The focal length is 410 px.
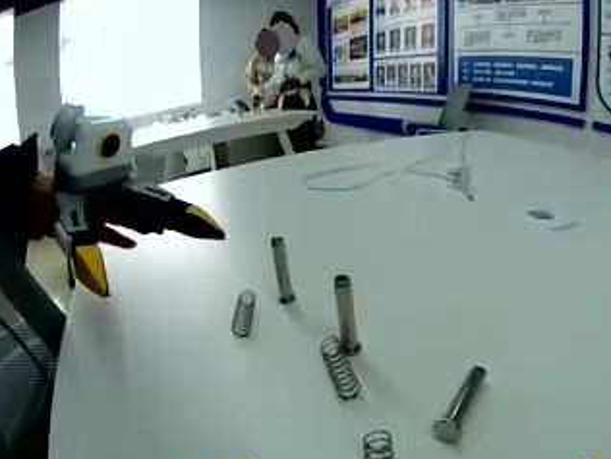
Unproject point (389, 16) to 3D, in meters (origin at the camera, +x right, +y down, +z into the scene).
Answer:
(0.659, -2.034, 3.446)

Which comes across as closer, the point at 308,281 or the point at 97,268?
the point at 97,268

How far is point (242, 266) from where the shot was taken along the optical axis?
1.462ft

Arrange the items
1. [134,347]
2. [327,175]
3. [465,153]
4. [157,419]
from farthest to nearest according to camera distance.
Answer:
[465,153] → [327,175] → [134,347] → [157,419]

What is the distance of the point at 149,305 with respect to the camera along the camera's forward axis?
391mm

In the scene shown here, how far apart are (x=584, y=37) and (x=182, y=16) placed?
4.14 m

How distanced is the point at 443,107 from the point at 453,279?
9.265ft

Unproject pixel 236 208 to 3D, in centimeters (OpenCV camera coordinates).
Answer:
(-11.4, -3.6, 66.3)

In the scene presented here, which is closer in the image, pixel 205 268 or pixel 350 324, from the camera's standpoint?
pixel 350 324

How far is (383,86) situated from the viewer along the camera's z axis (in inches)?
148.82

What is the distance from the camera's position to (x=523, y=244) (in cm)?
40.9

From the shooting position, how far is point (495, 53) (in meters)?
2.42

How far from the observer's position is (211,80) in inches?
179.69

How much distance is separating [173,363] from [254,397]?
3.34 inches

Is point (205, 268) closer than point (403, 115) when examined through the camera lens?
Yes

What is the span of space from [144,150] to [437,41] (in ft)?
7.63

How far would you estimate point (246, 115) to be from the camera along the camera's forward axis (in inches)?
114.74

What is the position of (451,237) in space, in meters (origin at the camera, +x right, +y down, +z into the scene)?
(0.168, 0.008, 0.449)

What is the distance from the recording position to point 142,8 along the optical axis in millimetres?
3975

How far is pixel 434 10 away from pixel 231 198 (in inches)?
117.66

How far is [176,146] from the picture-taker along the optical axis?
7.362 feet

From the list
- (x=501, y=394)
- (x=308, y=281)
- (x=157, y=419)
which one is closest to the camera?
(x=501, y=394)

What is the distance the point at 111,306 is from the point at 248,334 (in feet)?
0.60
